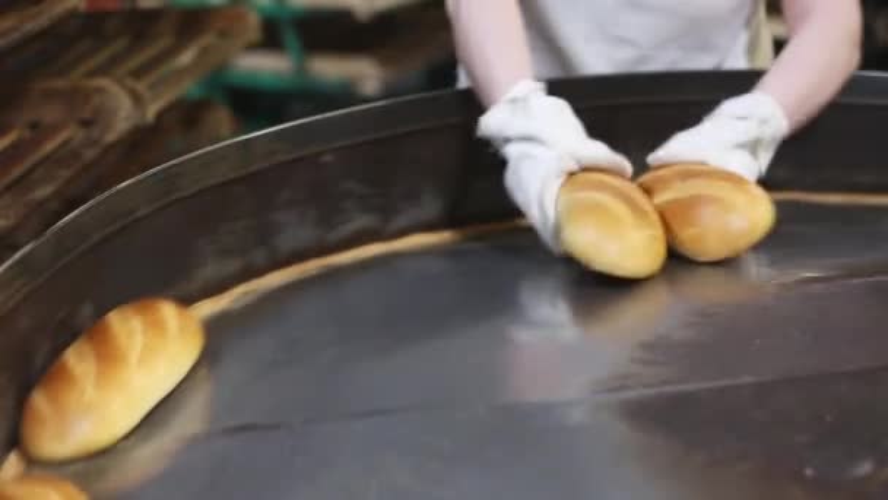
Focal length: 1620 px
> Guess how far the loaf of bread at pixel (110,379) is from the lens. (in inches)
62.7 in
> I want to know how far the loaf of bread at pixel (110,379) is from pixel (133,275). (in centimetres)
17.0 cm
